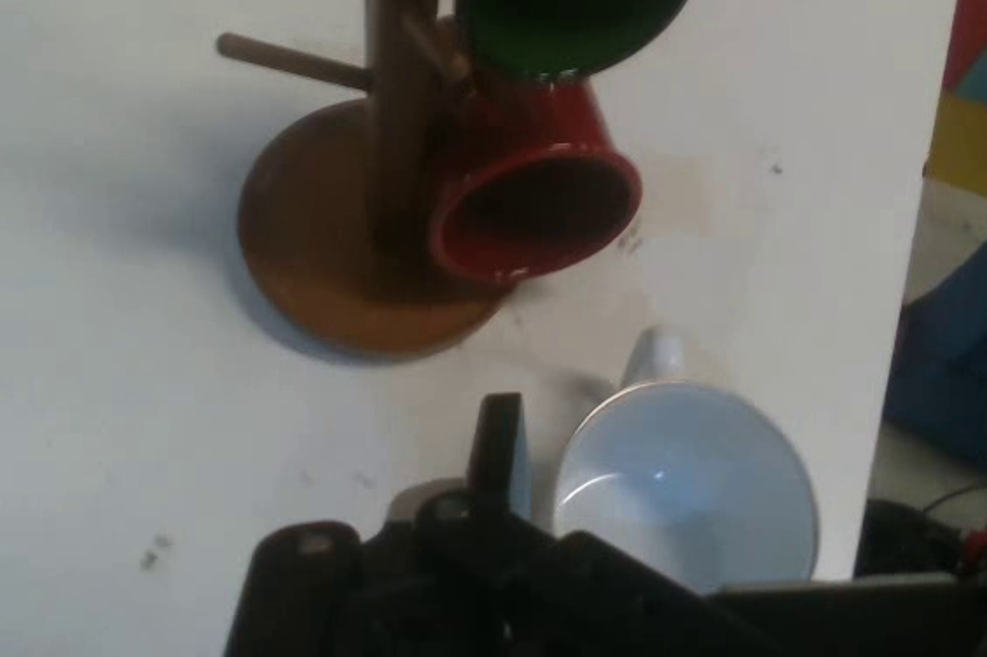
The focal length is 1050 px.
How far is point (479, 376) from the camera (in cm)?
52.3
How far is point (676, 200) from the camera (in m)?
0.594
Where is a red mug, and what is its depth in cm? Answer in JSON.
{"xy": [537, 193], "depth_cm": 52.5}
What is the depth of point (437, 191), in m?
0.454
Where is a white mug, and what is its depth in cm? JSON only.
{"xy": [676, 472], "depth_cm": 49.4}
